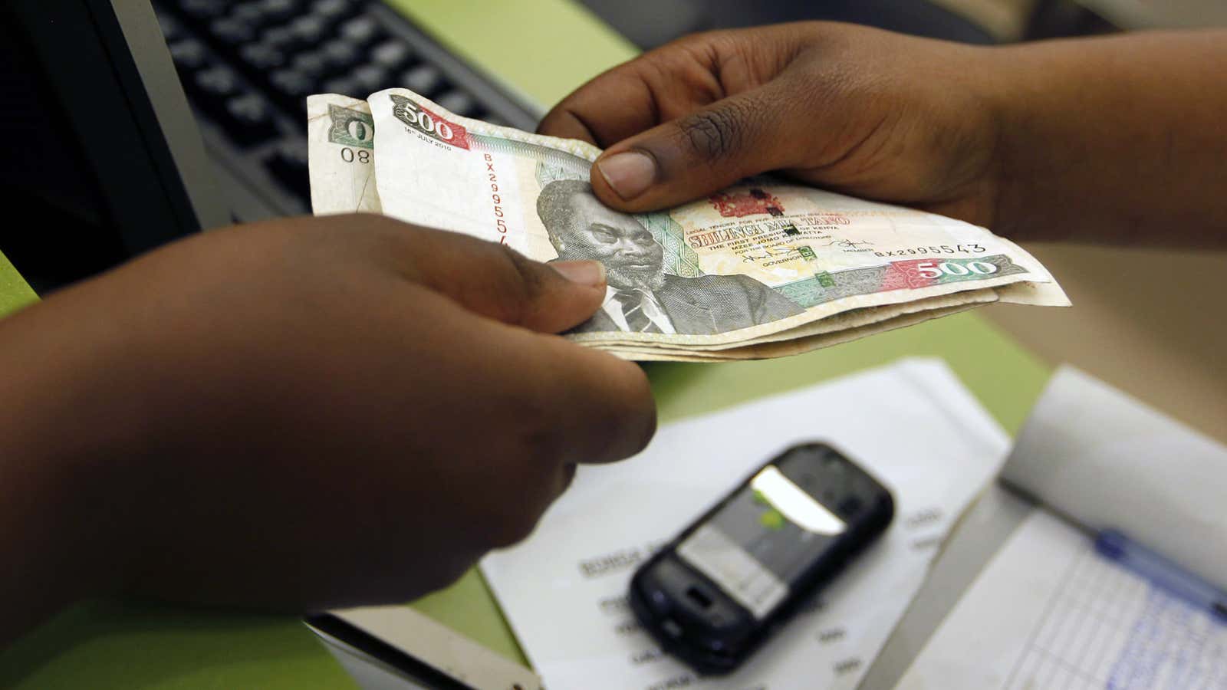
Prompt: How far is the white paper at <703, 471> away from the black phone at <758, 556>? In millimetres, please.
Response: 54

Prompt: Tell me the distance from the viewpoint to the black phone at <758, 556>. In millimetres, please.
Response: 380

